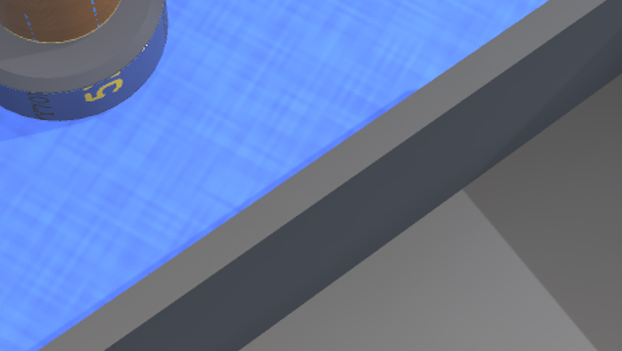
point <618, 124> vs point <427, 107>, which is further away
=> Point <618, 124>
the depth at point <135, 265>?
=> 18.6in
What's the camera's distance to point <407, 230>?
=> 18.9in
Estimate the distance from the camera to point <596, 313>.
=> 18.5in
